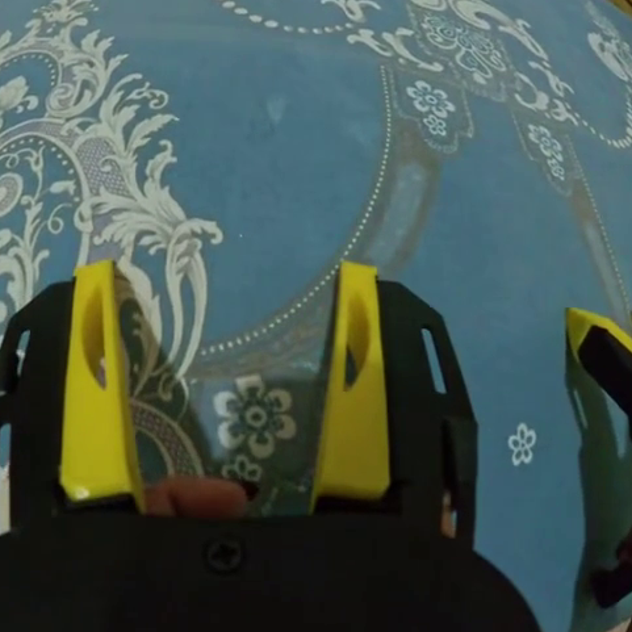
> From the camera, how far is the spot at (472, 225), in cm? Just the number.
31.8
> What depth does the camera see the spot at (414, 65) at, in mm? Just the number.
362
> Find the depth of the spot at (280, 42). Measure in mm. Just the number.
332
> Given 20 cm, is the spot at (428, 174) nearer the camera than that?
no
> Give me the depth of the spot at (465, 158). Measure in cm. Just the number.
33.8
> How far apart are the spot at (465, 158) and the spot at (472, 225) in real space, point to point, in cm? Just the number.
7.6
